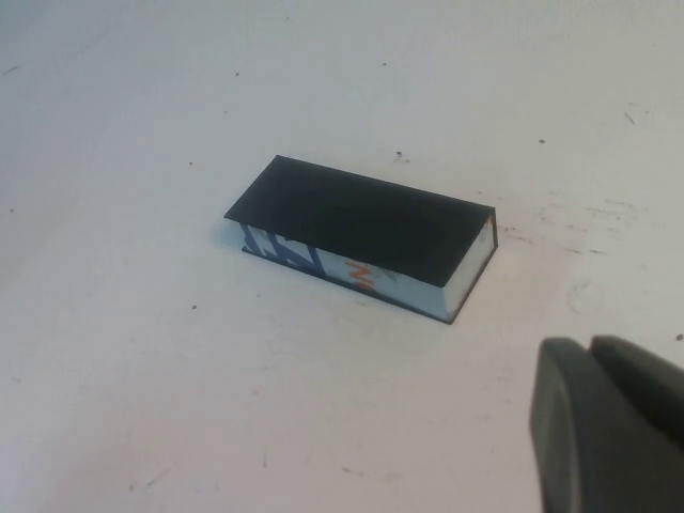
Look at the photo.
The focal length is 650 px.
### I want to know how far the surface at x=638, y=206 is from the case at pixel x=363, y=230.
About 0.183 m apart.

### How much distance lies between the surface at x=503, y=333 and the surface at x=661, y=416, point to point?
~0.308 m

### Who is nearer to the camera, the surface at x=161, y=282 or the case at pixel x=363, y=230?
That's the case at pixel x=363, y=230.

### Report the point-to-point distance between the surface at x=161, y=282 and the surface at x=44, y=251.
I get 0.134 m.

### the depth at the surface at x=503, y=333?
0.396 m from the camera.

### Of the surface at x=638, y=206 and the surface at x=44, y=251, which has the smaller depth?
Closer: the surface at x=638, y=206

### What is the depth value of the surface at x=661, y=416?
Maybe 0.094 m.

